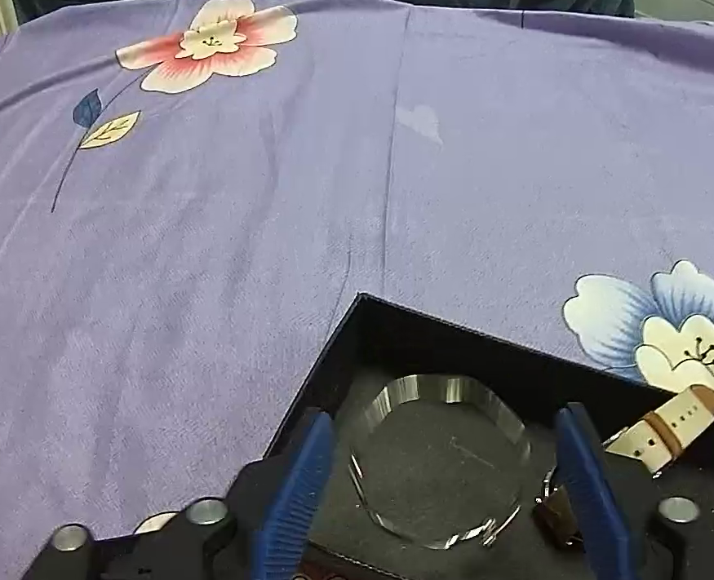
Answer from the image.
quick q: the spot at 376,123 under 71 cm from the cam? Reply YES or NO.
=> YES
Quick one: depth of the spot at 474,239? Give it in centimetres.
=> Close to 25.9 cm.
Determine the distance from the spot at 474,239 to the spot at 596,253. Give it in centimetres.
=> It comes to 6.9 cm.
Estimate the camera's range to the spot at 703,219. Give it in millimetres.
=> 259 mm or so.
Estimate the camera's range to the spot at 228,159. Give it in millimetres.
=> It's 301 mm away.
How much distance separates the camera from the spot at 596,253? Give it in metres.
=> Estimated at 0.251 m.
